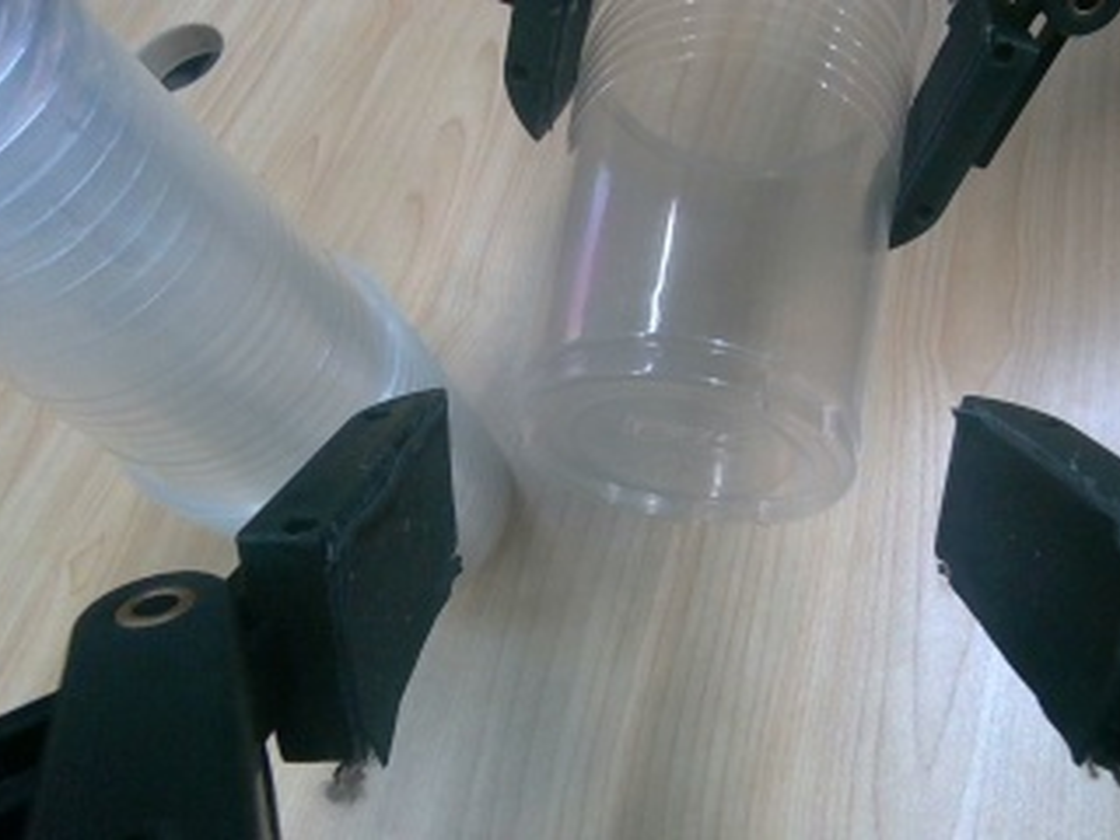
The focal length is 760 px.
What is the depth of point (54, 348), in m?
0.119
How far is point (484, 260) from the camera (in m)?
0.297
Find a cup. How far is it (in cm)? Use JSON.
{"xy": [96, 257], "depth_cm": 11.1}
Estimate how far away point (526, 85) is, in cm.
12.7
